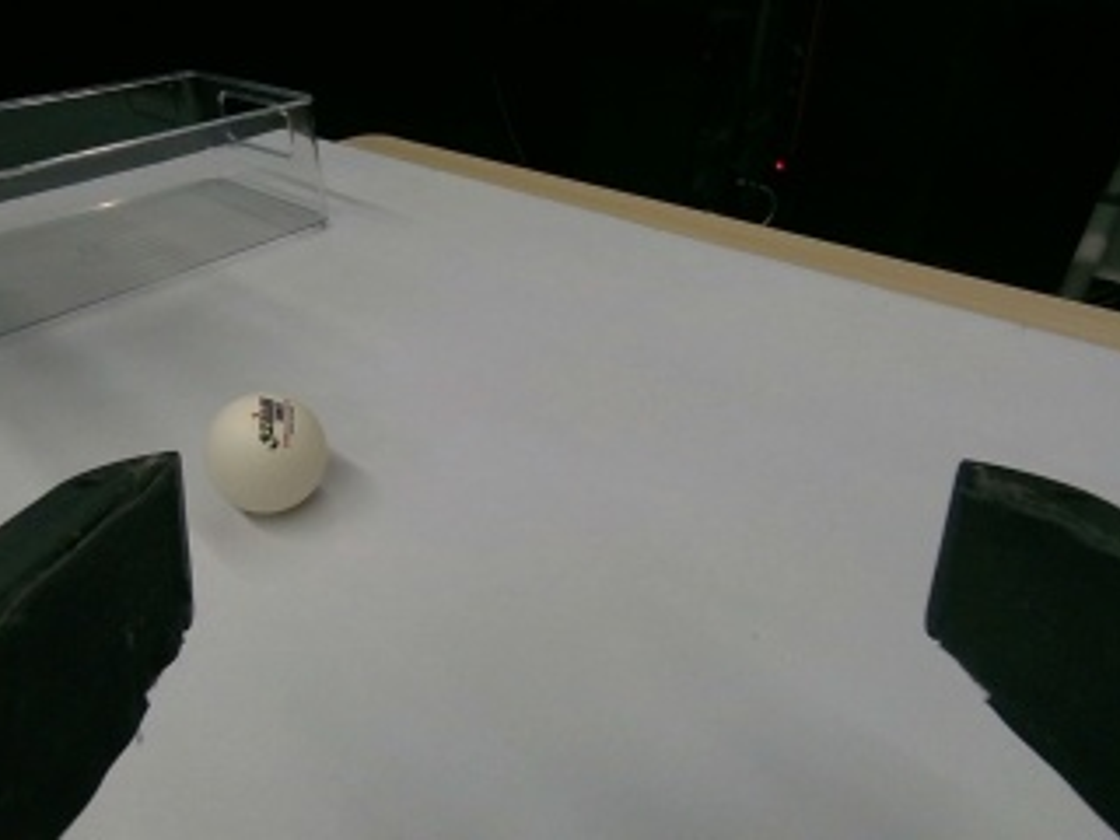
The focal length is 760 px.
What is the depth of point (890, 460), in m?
0.27
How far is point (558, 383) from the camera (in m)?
0.32
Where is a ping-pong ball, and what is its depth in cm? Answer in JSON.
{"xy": [267, 446], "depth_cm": 23.7}
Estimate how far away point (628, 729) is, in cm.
18.8
